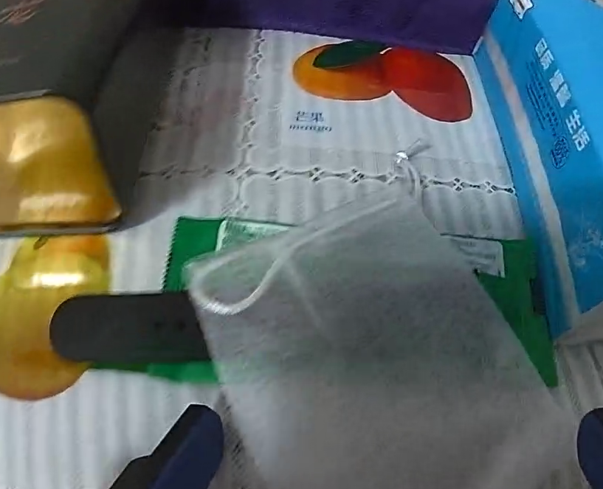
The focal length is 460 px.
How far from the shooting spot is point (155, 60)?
0.153m

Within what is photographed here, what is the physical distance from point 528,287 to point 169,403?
0.124 metres

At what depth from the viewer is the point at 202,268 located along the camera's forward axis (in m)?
0.128

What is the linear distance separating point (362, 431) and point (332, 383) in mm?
15

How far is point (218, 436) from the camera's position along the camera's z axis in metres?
0.107

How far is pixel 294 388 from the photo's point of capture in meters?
0.116

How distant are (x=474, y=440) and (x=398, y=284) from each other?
0.170ft

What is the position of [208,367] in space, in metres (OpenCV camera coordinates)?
(-0.028, 0.034, 0.125)

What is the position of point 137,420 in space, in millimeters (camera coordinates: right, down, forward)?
(-48, 47, 115)

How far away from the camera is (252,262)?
128 mm

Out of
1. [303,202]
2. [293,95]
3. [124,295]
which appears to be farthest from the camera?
[293,95]

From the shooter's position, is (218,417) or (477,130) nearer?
(218,417)

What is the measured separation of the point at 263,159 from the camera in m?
0.165

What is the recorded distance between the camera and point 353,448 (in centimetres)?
11.3

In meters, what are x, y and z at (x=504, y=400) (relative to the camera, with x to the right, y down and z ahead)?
(0.059, 0.047, 0.119)

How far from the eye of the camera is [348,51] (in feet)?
0.663

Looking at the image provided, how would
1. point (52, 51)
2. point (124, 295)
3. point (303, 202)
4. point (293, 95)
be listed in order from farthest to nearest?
point (293, 95) → point (303, 202) → point (124, 295) → point (52, 51)

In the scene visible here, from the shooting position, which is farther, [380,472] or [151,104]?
[151,104]

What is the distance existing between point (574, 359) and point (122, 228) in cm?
16.2

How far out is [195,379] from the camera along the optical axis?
12.3 cm

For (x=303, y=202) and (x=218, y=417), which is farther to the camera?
(x=303, y=202)

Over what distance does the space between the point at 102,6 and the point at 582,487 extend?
0.689ft

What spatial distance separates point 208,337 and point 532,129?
13.6 cm
